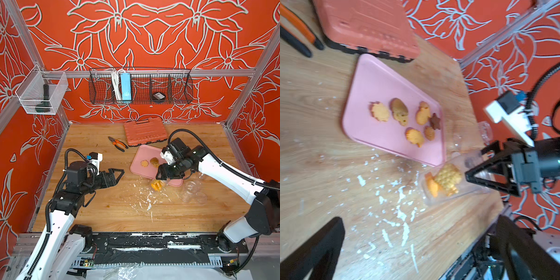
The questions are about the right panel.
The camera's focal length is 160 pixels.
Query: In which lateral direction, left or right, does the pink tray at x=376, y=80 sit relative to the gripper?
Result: left
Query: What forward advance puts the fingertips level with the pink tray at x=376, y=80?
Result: roughly 34.8 cm
